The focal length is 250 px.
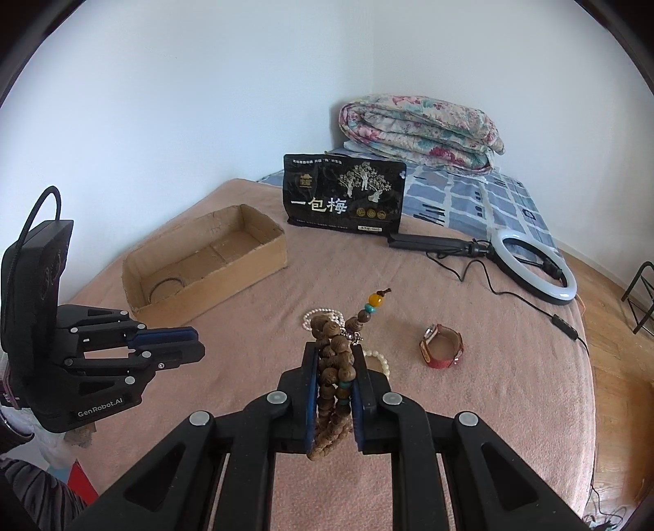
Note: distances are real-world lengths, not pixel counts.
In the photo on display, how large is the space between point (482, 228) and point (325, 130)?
82.7cm

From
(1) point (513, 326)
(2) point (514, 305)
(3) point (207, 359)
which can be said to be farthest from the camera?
(2) point (514, 305)

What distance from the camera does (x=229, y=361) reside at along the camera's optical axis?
10.88 inches

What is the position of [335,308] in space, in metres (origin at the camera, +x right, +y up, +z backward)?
(0.008, -0.034, -0.345)

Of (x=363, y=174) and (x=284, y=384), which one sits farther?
(x=363, y=174)

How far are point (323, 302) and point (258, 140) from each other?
2.159ft

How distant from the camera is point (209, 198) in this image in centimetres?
61.4

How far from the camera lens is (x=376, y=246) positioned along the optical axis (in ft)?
1.510

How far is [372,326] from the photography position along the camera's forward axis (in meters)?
0.323

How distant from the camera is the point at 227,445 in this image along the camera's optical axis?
0.061 metres

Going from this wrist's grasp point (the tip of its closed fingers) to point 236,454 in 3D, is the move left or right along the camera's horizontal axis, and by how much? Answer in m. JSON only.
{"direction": "left", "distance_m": 0.025}

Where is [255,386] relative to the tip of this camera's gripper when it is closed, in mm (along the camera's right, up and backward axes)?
(-84, -78, -126)

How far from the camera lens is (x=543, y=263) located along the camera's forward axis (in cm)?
43.7

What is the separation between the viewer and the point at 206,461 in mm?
51

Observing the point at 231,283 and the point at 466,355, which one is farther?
the point at 231,283

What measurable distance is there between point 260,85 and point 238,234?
55.2 centimetres

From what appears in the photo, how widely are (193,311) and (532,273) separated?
58.0cm

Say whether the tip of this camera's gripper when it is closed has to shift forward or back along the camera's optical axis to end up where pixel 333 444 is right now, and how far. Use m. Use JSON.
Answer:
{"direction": "back", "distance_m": 0.023}

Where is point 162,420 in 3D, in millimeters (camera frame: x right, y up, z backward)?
(-193, -158, -210)

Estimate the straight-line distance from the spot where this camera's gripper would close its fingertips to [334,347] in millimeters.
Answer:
24

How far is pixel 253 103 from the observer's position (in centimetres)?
61.5

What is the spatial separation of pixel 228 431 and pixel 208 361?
0.247m

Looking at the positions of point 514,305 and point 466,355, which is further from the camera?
point 514,305

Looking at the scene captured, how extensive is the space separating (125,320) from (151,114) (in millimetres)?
526

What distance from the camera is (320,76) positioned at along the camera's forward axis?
79.8 centimetres

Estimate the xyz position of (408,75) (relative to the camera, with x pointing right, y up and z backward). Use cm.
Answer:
(45.8, 120.9, -103.2)

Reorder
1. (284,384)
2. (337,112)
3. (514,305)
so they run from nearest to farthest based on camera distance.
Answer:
(284,384) < (514,305) < (337,112)
